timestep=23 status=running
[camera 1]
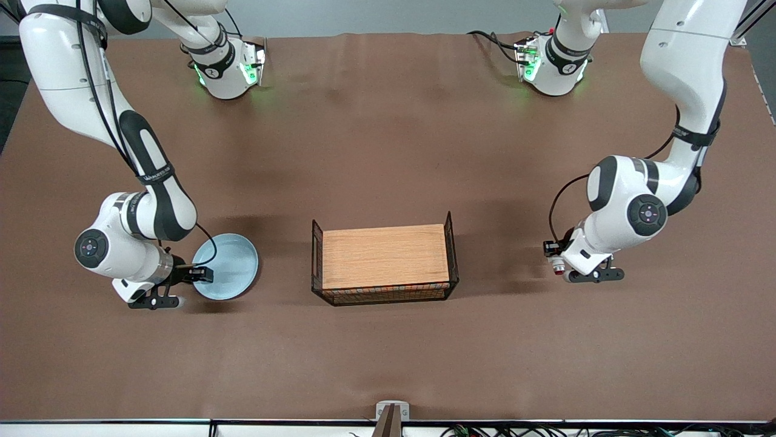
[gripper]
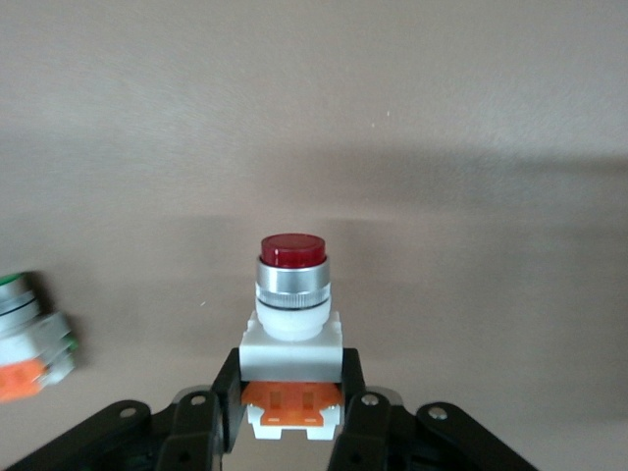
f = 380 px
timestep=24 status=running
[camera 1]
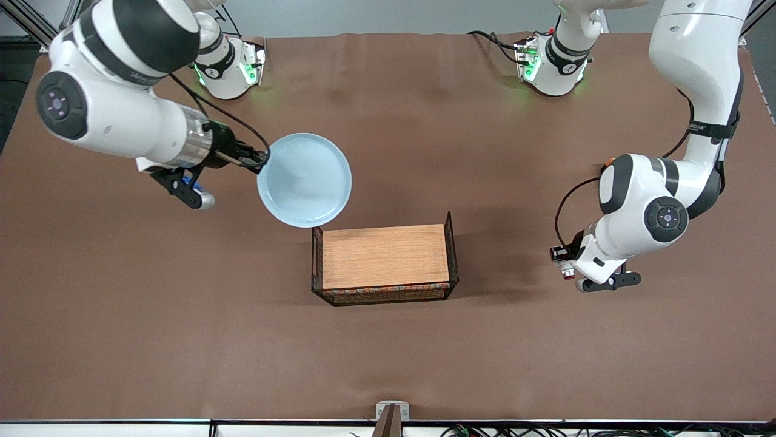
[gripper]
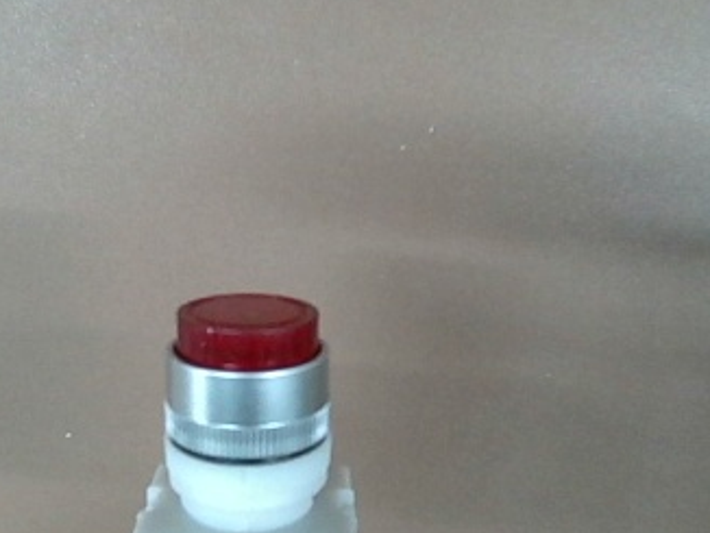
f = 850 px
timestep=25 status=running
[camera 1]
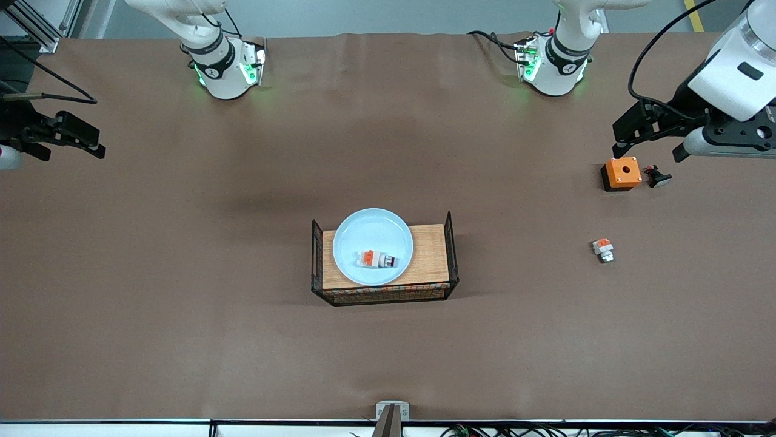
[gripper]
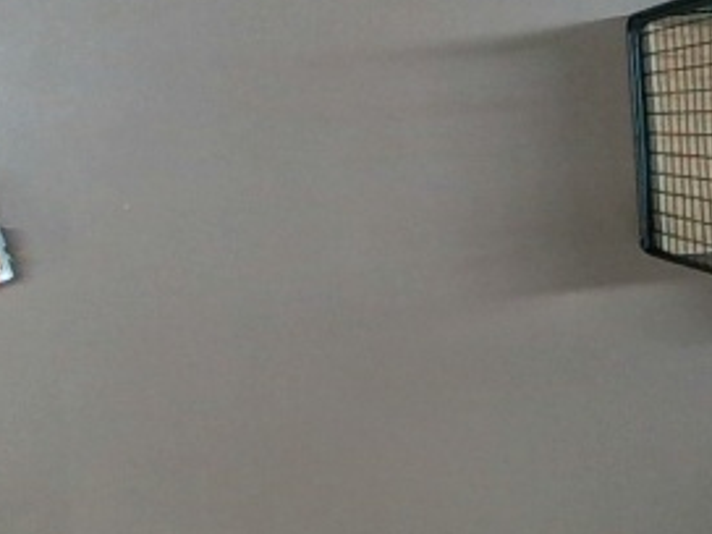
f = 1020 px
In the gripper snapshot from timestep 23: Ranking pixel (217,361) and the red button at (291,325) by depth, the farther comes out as pixel (217,361).
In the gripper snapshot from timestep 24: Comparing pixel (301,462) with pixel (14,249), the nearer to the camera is pixel (301,462).
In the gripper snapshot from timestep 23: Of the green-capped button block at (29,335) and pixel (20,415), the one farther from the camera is pixel (20,415).
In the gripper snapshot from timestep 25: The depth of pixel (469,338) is 26.9 inches.
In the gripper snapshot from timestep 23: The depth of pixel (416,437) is 4.2 inches.
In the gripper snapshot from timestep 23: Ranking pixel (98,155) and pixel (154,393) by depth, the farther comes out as pixel (154,393).
